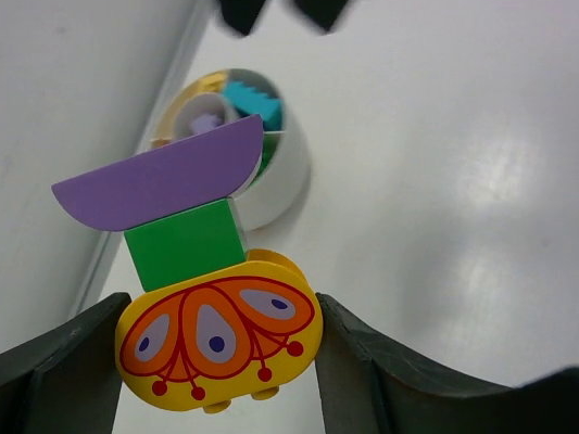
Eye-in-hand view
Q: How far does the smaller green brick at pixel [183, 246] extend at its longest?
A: About 3.1 centimeters.
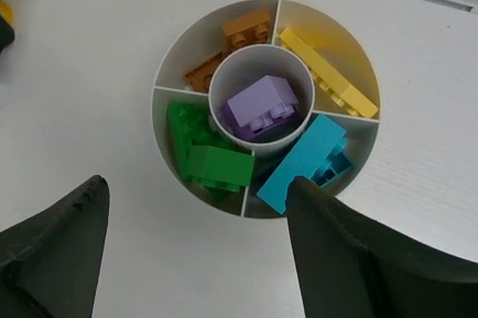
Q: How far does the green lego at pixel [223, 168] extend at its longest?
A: About 4.1 centimeters.
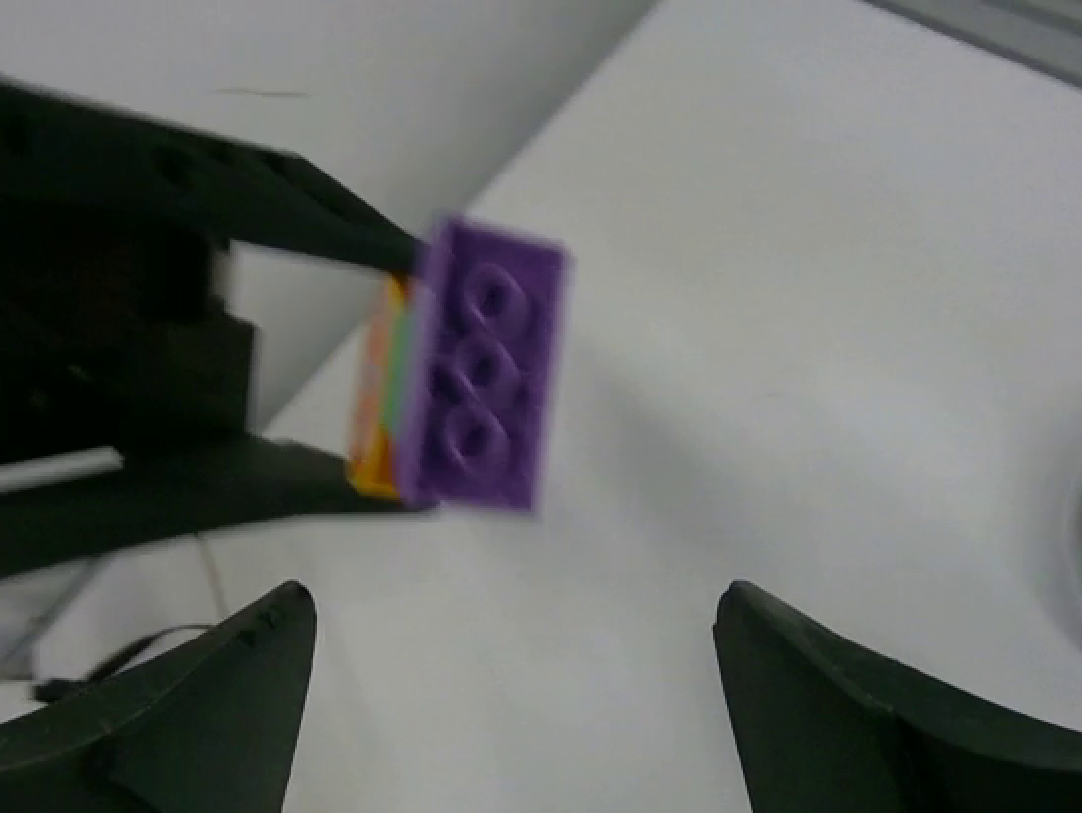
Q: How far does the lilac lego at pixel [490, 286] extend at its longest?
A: About 5.9 centimeters.
